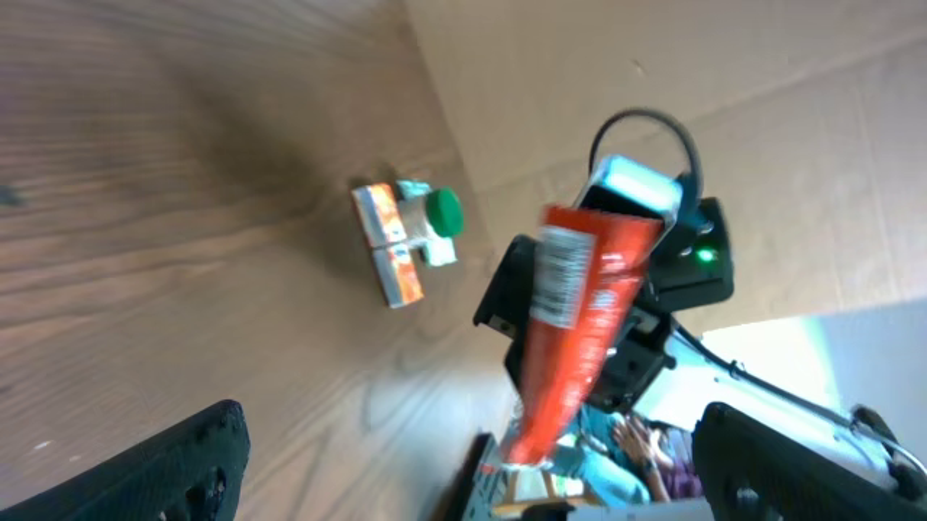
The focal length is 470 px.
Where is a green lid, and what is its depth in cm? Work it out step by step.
Position in the image: (442, 203)
Edges: (436, 190), (452, 236)
Size in the image = √((452 - 436)² + (236 - 190)²) = 49 px
Actual size ≈ 6.1 cm
Depth = focal length × actual size / size in the image = 470 × 6.1 / 49 = 58.5 cm
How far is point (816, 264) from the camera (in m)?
0.833
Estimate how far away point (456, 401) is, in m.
0.679
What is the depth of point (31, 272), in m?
0.267
